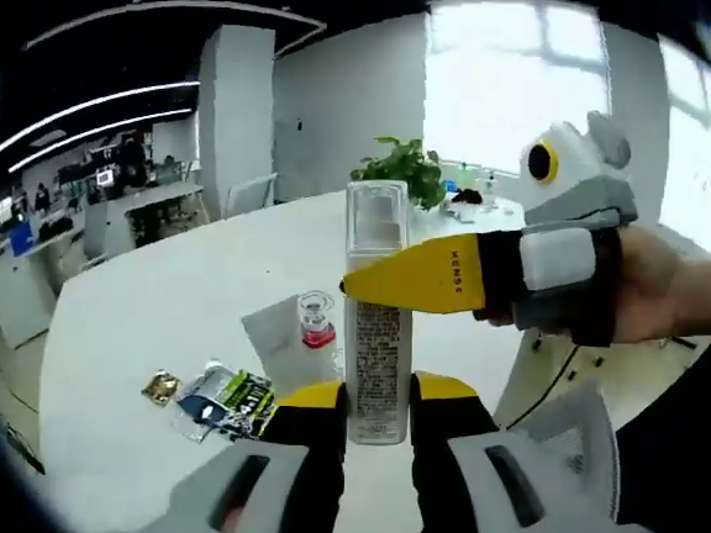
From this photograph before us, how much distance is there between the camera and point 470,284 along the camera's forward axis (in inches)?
3.14

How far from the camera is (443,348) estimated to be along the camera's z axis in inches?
16.91

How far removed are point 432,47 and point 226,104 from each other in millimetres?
2226

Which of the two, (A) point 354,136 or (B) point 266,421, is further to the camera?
(A) point 354,136

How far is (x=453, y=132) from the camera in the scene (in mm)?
2106

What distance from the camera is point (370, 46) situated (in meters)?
2.162

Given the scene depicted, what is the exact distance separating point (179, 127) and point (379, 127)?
4.683 metres

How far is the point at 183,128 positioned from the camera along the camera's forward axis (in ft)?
13.836

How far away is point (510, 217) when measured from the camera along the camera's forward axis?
1204mm

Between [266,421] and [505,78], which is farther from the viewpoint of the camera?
[505,78]

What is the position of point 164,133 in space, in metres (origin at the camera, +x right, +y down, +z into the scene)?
(-4.072, -2.716, 3.868)

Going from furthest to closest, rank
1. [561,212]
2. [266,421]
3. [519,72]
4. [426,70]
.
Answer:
[426,70], [519,72], [266,421], [561,212]

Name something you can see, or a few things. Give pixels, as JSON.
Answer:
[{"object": "tall clear-capped bottle", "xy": [378, 320]}, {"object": "white table", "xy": [141, 307]}]

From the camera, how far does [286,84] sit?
3.023m

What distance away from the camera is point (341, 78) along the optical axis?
8.317 ft

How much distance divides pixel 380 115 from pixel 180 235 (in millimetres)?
2355

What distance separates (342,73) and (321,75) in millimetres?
346

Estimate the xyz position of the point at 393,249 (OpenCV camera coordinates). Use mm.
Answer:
(15, -7, 104)
